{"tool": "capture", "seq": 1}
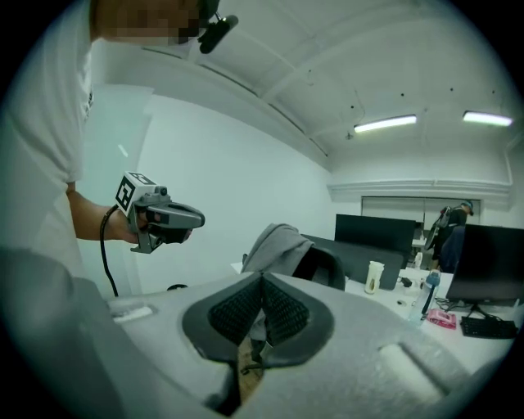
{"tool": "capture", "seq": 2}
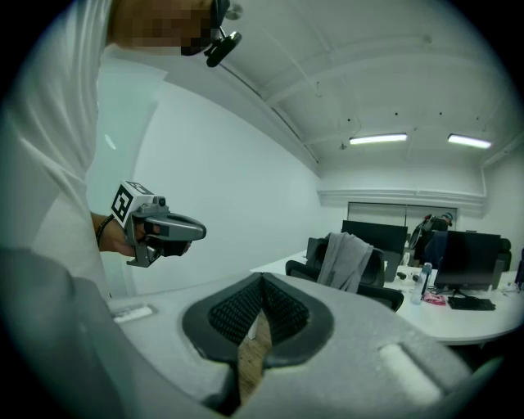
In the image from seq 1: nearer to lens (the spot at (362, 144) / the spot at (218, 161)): The spot at (218, 161)
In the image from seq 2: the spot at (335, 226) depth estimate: 3.96m
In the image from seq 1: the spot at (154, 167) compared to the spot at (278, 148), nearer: The spot at (154, 167)
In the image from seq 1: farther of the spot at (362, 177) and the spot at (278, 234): The spot at (362, 177)
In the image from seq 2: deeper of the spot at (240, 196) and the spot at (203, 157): The spot at (240, 196)
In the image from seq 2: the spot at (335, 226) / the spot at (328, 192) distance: 1.21m
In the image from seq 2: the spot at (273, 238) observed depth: 2.32m
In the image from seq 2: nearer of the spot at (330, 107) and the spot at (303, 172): The spot at (330, 107)
